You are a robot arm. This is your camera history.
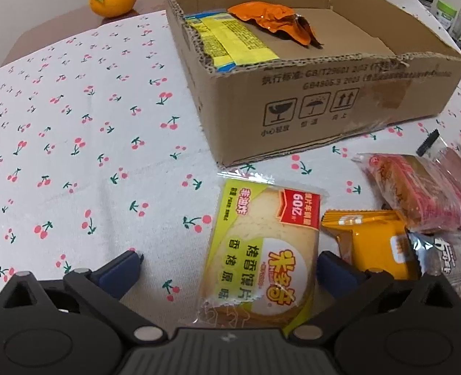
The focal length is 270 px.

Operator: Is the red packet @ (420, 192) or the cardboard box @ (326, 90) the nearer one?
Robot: red packet
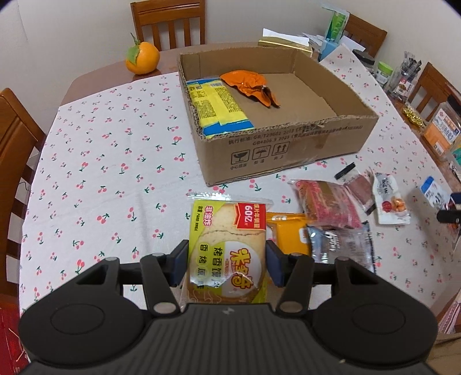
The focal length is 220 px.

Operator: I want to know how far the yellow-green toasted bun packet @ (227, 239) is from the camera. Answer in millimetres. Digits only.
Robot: 141
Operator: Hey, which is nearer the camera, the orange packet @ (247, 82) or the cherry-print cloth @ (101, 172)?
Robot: cherry-print cloth
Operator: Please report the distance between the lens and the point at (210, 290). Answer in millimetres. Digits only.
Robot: 127
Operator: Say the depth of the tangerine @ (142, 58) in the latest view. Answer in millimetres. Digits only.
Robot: 370
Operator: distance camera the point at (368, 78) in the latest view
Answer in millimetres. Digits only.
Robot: 407
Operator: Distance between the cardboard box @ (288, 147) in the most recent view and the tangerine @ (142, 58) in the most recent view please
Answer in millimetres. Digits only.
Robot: 374
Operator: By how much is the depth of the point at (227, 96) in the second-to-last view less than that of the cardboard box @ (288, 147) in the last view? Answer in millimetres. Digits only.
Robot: 104
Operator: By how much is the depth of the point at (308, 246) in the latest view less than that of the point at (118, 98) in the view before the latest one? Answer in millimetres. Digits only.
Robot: 38
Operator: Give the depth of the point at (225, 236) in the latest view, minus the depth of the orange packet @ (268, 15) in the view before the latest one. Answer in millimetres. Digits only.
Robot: -118
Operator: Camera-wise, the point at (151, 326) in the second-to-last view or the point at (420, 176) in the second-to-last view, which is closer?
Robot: point at (151, 326) in the second-to-last view
